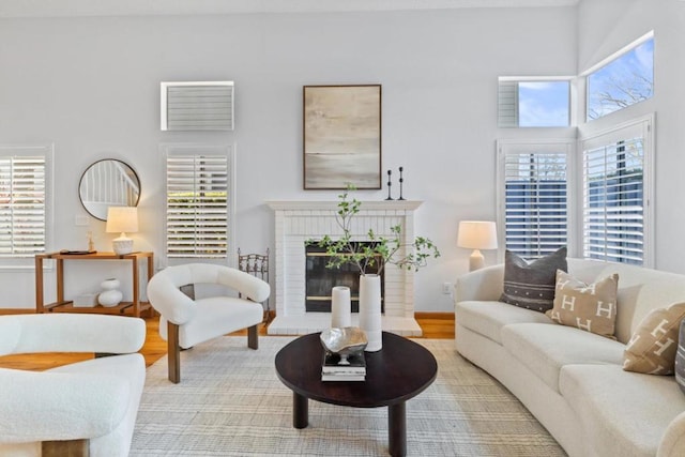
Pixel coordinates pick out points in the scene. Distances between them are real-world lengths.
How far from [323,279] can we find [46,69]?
4065mm

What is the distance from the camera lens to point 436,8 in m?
3.67

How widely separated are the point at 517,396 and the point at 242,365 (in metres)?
1.95

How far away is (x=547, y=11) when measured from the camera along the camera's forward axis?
3.65 m

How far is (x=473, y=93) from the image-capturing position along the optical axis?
372 cm

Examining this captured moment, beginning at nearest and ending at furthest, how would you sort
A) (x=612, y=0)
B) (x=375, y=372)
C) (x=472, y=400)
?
(x=375, y=372) < (x=472, y=400) < (x=612, y=0)

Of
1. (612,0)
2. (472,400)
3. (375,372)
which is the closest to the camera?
(375,372)

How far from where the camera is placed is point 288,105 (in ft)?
12.4

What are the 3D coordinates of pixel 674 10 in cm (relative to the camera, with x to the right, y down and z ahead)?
(253, -166, 251)

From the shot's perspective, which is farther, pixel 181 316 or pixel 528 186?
pixel 528 186

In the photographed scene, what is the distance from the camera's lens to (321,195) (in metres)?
3.78

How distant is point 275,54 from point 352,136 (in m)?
1.29

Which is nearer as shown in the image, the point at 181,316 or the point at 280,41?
the point at 181,316

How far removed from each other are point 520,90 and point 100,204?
502cm

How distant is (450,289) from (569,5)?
3.40m

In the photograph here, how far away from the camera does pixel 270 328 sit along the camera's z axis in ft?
10.9

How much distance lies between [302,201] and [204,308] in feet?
4.88

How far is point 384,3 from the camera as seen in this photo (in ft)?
11.8

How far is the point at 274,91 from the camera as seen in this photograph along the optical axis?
378cm

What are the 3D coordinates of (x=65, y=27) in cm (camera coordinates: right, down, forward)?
(-322, -234, 383)

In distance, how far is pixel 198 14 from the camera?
376 centimetres

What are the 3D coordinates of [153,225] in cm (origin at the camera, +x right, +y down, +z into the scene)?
(-221, -4, 385)
